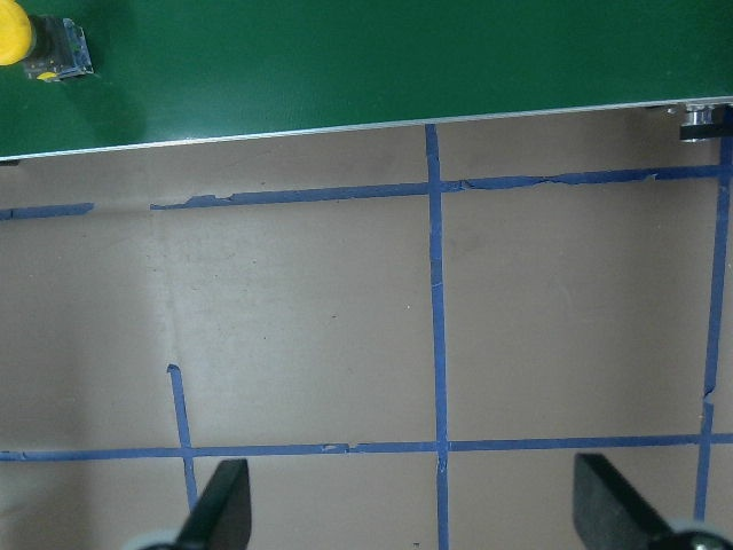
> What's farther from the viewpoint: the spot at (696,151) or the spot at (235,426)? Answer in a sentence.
It would be the spot at (235,426).
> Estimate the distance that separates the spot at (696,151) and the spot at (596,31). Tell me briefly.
Around 15.4 centimeters, point to point.
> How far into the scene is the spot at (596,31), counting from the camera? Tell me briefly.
About 35.4 centimeters.
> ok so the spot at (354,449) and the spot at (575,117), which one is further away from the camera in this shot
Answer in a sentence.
It would be the spot at (354,449).
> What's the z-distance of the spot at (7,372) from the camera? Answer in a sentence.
I'd estimate 51.0 centimeters.
